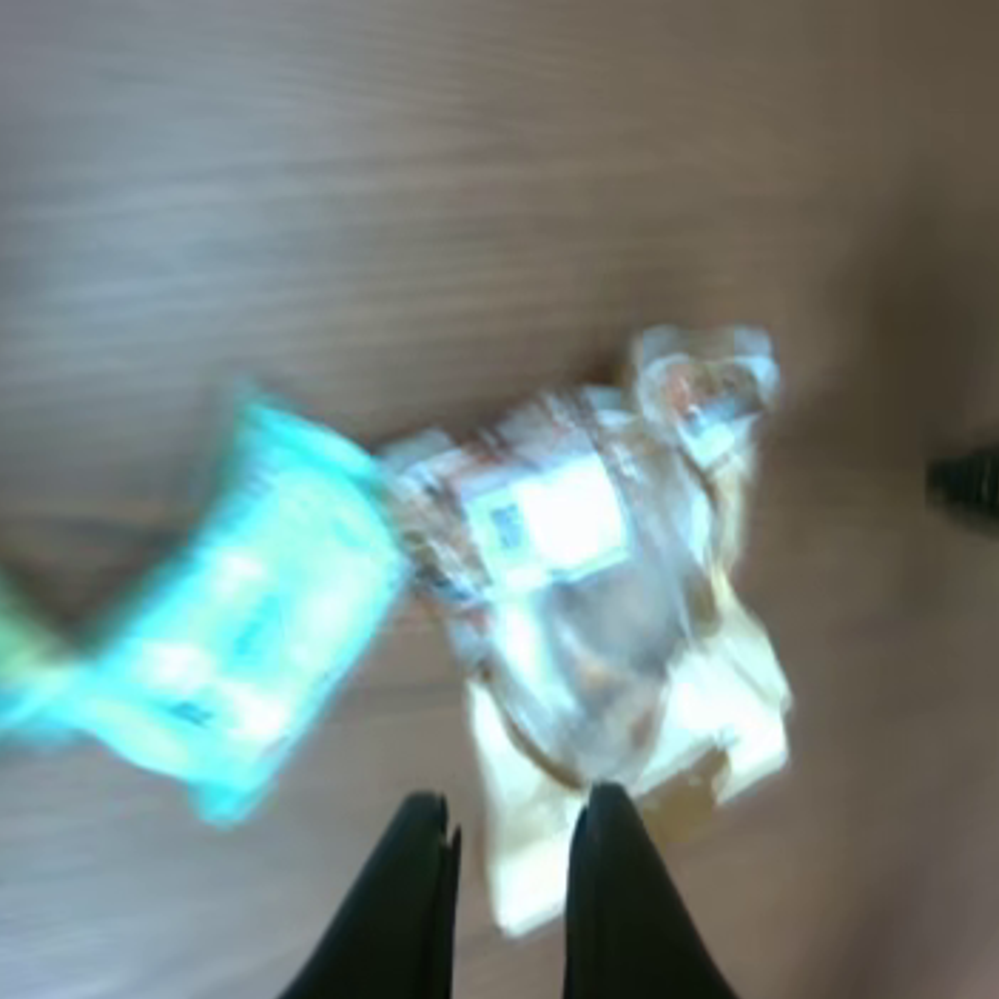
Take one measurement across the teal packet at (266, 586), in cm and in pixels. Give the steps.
Actual span ≈ 11.6 cm
Endpoints: (151, 770), (355, 447)
Span in the image = sqrt((355 - 151)^2 + (770 - 447)^2) = 382 px
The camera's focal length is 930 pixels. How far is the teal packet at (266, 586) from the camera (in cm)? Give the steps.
Distance = focal length * actual span / span in the image = 930 * 11.6 / 382 = 28.2 cm
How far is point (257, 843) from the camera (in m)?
0.32
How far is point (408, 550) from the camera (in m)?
0.31
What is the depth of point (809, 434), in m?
0.40
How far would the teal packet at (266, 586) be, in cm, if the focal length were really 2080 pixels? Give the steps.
Distance = focal length * actual span / span in the image = 2080 * 11.6 / 382 = 63.2 cm
